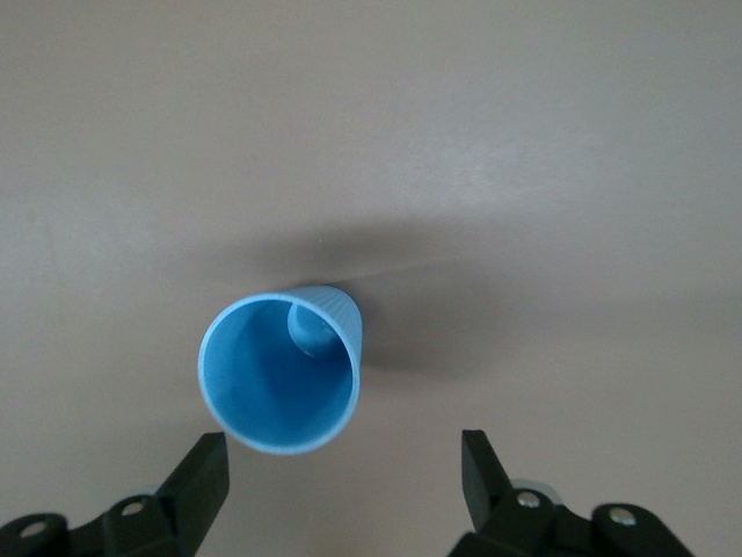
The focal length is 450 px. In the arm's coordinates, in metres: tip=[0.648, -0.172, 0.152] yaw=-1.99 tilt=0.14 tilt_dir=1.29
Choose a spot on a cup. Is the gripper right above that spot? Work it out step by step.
Cup: pixel (279, 356)
Spot straight below the gripper: (387, 331)
Gap right in the image ≈ -0.072 m
Gap up in the image ≈ -0.011 m
Image right, in the arm's axes = (cos(yaw), sin(yaw)) = (cos(-1.99), sin(-1.99)) = (-0.407, -0.913)
Image up, in the arm's axes = (-sin(yaw), cos(yaw)) = (0.913, -0.407)
Move = gap right * image right + gap up * image up = -0.072 * (-0.407, -0.913) + (-0.011) * (0.913, -0.407) = (0.019, 0.070) m
Goal = tip + move = (0.648, -0.172) + (0.019, 0.070) = (0.667, -0.102) m
Distance to move = sqrt(0.019^2 + 0.070^2) = 0.073 m
Lined up (within 0.02 m)? 0.073 >= 0.02, so no
